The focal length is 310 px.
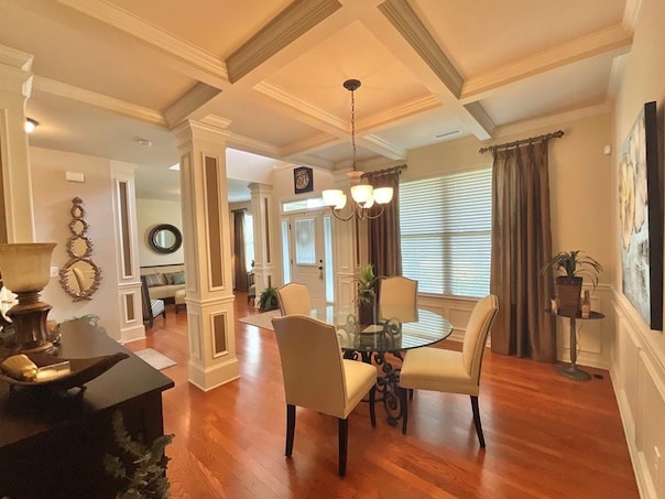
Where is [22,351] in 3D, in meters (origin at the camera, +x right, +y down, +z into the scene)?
(-1.10, 0.36, 1.12)

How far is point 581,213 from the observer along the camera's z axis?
10.5ft

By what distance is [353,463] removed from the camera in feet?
6.36

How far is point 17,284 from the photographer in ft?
3.68

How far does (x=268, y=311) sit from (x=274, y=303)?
7.9 inches

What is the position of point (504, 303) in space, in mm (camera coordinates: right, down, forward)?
(1958, 613, 3534)

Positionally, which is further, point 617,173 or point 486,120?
point 486,120

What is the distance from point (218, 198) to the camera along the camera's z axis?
10.3ft

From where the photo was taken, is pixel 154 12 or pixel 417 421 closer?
pixel 154 12

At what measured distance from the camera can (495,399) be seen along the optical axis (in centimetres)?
263

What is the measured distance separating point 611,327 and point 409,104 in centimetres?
289

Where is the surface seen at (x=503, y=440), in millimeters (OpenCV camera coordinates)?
(1160, 1290, 2102)

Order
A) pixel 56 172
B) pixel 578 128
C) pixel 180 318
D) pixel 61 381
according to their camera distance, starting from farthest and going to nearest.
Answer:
pixel 180 318 → pixel 56 172 → pixel 578 128 → pixel 61 381

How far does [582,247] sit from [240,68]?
358 centimetres

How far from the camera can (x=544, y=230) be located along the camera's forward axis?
329cm

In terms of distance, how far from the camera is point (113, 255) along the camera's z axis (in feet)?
14.6

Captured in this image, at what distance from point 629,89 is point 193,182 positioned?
3461 millimetres

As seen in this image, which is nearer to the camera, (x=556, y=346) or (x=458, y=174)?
(x=556, y=346)

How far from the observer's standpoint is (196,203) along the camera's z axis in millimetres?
2949

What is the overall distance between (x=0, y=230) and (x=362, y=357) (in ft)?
8.85

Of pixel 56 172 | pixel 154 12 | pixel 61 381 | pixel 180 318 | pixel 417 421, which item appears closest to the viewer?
pixel 61 381

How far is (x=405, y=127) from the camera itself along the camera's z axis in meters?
3.49

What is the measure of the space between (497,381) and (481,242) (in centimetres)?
167
